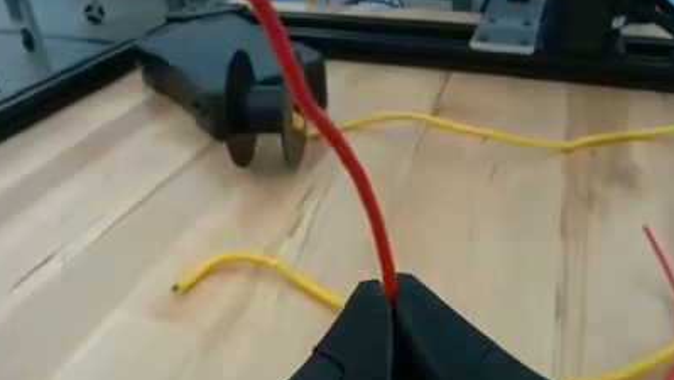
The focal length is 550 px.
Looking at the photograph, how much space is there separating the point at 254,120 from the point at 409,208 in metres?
0.101

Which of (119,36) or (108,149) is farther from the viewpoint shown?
(119,36)

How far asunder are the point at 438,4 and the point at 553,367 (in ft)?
6.514

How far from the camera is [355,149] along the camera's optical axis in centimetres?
34.6

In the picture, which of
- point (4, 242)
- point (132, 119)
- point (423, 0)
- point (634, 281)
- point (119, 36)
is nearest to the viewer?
point (634, 281)

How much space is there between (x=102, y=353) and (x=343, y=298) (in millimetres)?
99

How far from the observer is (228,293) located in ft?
0.782

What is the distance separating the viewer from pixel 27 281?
24.9 centimetres

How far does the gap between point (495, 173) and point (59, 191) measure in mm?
252

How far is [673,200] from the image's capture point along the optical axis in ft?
0.940

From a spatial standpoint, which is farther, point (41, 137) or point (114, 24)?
point (114, 24)

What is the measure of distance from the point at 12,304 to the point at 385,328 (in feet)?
0.709

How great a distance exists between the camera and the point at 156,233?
27.7cm

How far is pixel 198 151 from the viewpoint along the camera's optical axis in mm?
352

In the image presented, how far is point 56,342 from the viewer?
216 millimetres

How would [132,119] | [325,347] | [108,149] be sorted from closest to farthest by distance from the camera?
[325,347] → [108,149] → [132,119]

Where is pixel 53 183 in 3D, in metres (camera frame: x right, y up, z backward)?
(-0.169, 0.004, -0.325)

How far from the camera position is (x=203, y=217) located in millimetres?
288

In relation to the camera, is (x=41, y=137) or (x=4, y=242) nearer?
(x=4, y=242)

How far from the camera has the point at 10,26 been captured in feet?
10.614

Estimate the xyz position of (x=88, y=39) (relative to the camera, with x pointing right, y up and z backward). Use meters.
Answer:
(-1.319, 0.796, -2.922)

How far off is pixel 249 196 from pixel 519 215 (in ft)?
0.474

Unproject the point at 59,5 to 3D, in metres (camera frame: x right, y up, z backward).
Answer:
(-1.783, 1.182, -3.542)
